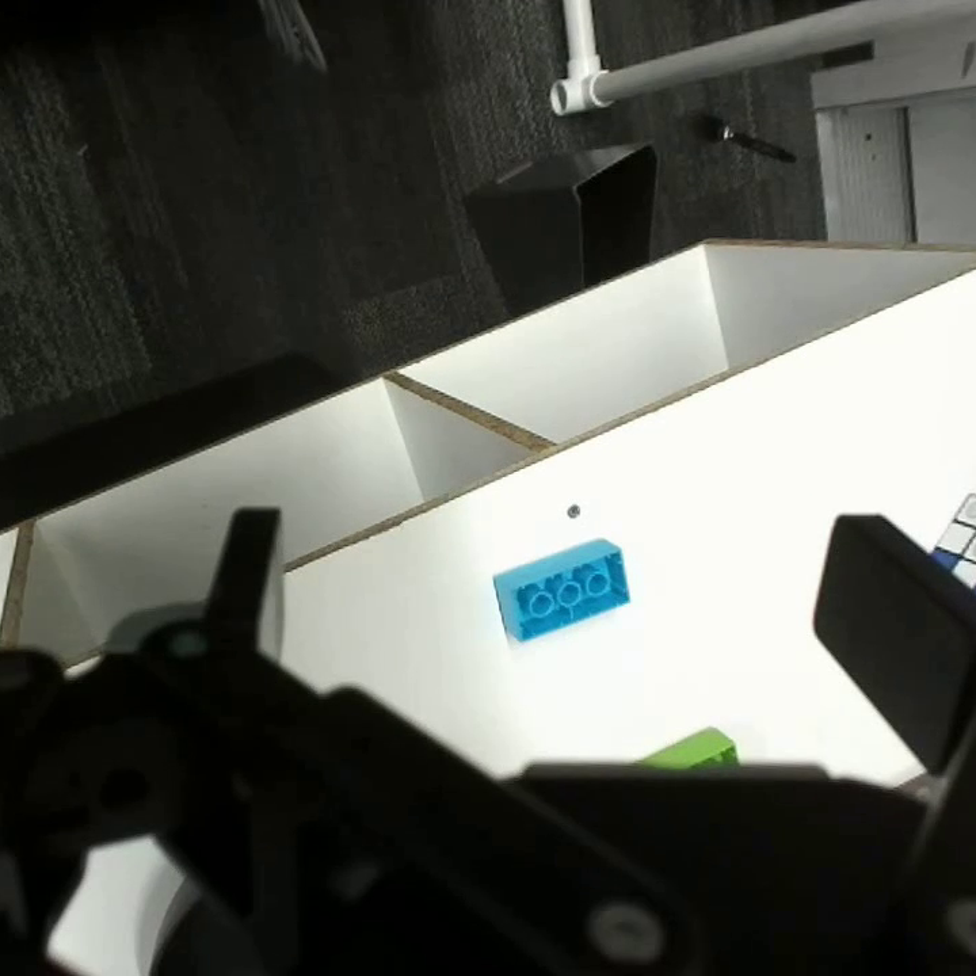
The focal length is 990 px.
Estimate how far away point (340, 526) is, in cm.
80.1
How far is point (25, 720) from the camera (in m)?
0.10
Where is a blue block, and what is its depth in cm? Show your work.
Pixel: (563, 587)
Opposite edges: (551, 556), (574, 622)
Size in the image = sqrt((574 - 551)**2 + (622 - 556)**2) = 70 px
Actual size ~ 3.7 cm
Distance from the camera = focal length * actual size / size in the image = 990 * 3.7 / 70 = 52.3 cm
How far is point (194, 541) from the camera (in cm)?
77.2
